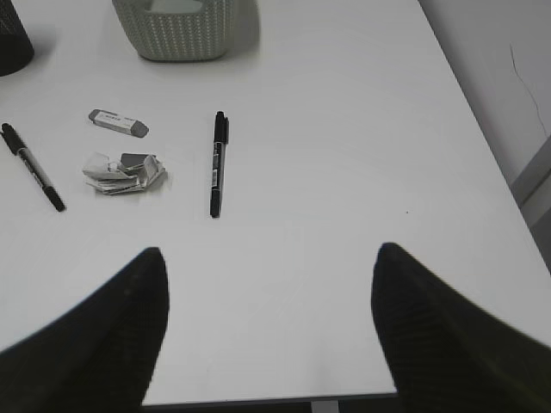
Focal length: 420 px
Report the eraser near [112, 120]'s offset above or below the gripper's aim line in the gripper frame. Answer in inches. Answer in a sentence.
For the arm to point straight at the eraser near [112, 120], its up/down shift in the gripper's frame is 1.9 inches down.
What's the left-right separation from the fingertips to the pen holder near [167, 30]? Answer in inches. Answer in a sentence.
The left/right displacement of the pen holder near [167, 30] relative to the tool tip is 4.4 inches left.
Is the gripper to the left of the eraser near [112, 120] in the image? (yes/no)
No.
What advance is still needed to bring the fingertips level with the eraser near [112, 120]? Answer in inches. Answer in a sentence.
Along where the gripper points, the separation between its tips and the eraser near [112, 120] is 13.8 inches.
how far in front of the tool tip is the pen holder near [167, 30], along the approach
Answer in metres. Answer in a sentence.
Moving straight along its axis, the tool tip reaches the level of the pen holder near [167, 30] after 0.425 metres.
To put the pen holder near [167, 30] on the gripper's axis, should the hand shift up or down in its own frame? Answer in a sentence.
In the end effector's frame, the vertical direction toward the pen holder near [167, 30] is up.
